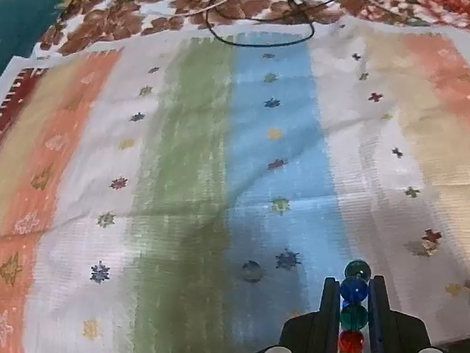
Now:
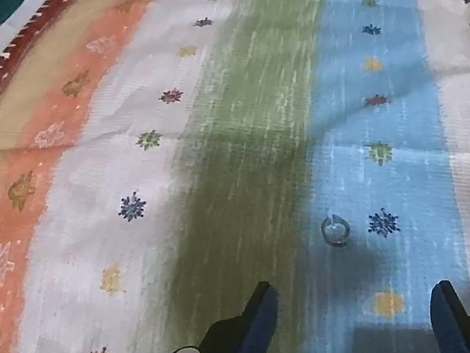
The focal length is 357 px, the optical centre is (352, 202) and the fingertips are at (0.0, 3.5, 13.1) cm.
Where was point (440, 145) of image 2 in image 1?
[330, 190]
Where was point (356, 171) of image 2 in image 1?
[263, 223]
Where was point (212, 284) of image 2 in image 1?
[164, 323]
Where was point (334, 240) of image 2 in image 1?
[251, 278]
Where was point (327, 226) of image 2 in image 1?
[245, 269]
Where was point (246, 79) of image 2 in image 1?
[174, 162]
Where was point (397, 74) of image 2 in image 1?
[294, 138]
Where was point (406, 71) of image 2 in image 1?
[301, 134]
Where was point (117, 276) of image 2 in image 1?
[95, 325]
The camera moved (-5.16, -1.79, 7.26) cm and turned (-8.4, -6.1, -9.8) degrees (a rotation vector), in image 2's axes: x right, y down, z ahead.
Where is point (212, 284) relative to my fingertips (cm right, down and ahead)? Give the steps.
Match in image 1: (164, 323)
Lens distortion: too large to triangulate
Depth ≈ 21.3 cm
Right of the camera ≈ -9.1 cm
Down from the camera ≈ 5.3 cm
From the fingertips = (right, down, depth) - fingertips = (-9.1, 5.3, 21.3) - (0.0, 3.5, 13.1) = (-9.1, 1.8, 8.2) cm
Between the fingers? no
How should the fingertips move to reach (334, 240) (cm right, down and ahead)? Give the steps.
Match in image 1: (251, 278)
Lens distortion: too large to triangulate
Depth ≈ 24.4 cm
Right of the camera = (x - centre x) × depth / focal length = (334 - 352) × 24.4 / 357 = -1.2 cm
Down from the camera = (y - centre y) × depth / focal length = (240 - 202) × 24.4 / 357 = 2.6 cm
From the fingertips = (right, down, depth) - fingertips = (-1.2, 2.6, 24.4) - (0.0, 3.5, 13.1) = (-1.2, -0.9, 11.3) cm
Between the fingers? no
